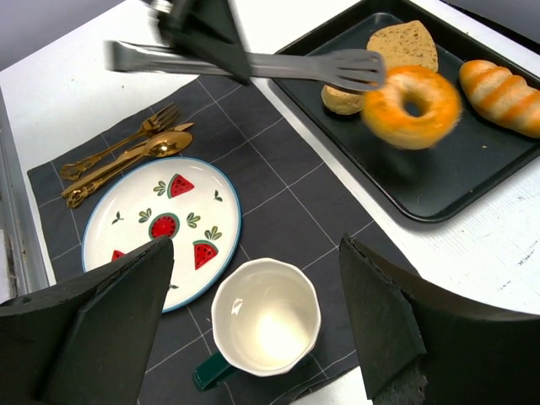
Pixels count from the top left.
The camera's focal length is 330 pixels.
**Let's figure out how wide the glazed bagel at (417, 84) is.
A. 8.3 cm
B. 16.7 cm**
A.

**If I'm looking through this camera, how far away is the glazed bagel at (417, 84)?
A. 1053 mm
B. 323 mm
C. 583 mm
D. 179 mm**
B.

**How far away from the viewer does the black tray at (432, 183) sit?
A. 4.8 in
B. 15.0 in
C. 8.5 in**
B.

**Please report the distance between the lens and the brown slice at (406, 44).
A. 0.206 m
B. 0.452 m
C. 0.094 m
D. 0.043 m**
B.

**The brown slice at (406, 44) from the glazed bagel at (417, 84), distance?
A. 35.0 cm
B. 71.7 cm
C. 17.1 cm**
C.

